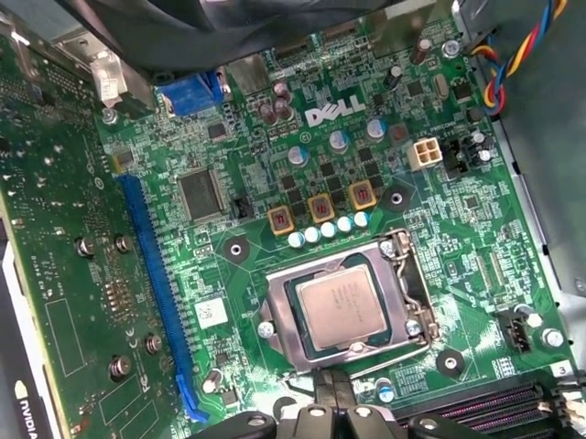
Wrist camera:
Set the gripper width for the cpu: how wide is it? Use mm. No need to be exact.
32
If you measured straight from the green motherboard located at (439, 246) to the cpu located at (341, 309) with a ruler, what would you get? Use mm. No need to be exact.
51
